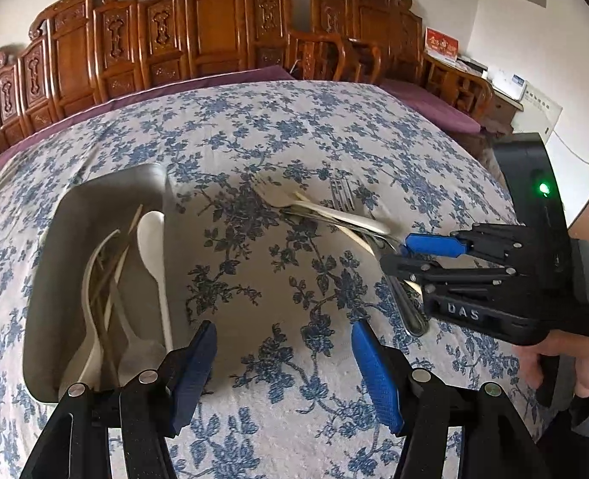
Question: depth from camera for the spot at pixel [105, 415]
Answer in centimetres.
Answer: 5.2 centimetres

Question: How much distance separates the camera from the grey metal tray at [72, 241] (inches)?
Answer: 7.6 inches

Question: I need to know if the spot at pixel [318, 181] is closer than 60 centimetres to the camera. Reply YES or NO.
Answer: YES

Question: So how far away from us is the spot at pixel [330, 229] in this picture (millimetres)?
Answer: 254 millimetres

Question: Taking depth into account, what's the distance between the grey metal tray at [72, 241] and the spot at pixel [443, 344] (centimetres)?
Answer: 35.7 centimetres

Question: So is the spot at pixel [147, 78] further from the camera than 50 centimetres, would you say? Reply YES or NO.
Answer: YES

